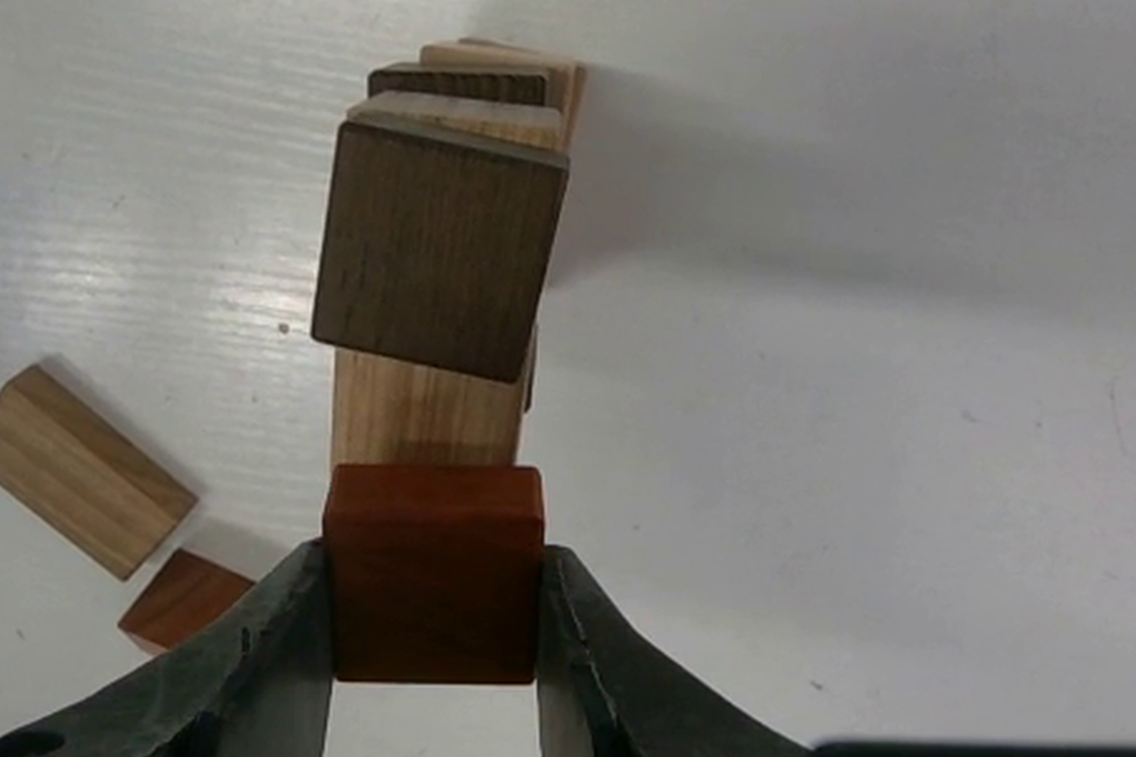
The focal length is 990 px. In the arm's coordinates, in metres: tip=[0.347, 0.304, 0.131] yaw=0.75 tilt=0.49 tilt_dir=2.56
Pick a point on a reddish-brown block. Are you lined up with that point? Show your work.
Reddish-brown block: pixel (438, 545)
Where the gripper would land: (437, 569)
Error right in the image ≈ 0.002 m
Error up in the image ≈ 0.009 m
Image right, in the arm's axes = (cos(yaw), sin(yaw)) = (cos(0.75), sin(0.75)) = (0.732, 0.682)
Image up, in the arm's axes = (-sin(yaw), cos(yaw)) = (-0.682, 0.732)
Move = error right × image right + error up × image up = 0.002 × (0.732, 0.682) + 0.009 × (-0.682, 0.732) = (-0.005, 0.008) m
Target = tip + move = (0.347, 0.304) + (-0.005, 0.008) = (0.342, 0.312) m
Distance to move = √((-0.005)² + 0.008²) = 0.009 m
Lined up (within 0.02 m)? 0.009 < 0.02, so yes
